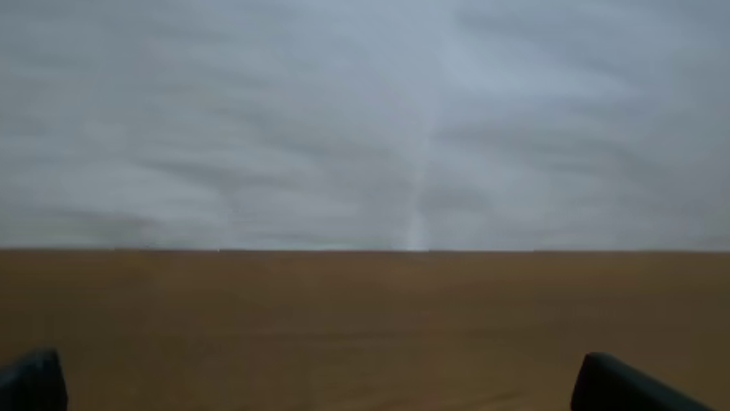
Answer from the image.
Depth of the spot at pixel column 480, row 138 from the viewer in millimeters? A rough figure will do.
The camera's distance to the spot at pixel column 480, row 138 comes out to 693mm.

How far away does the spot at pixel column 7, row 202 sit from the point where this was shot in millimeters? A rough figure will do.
Seen from the camera, the spot at pixel column 7, row 202 lies at a depth of 576mm.

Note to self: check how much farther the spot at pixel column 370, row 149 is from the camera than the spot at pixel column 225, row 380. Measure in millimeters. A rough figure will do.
Behind the spot at pixel column 225, row 380, at a greater camera distance, sits the spot at pixel column 370, row 149, by 207mm.

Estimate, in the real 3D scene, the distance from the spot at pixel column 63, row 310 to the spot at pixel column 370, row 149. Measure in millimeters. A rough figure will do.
In the real scene, the spot at pixel column 63, row 310 and the spot at pixel column 370, row 149 are separated by 387mm, point to point.

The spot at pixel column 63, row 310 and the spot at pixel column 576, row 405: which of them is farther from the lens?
Between the spot at pixel column 63, row 310 and the spot at pixel column 576, row 405, the object deeper in the scene is the spot at pixel column 63, row 310.

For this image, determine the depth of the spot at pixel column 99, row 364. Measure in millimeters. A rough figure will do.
In camera coordinates, the spot at pixel column 99, row 364 has a depth of 447mm.

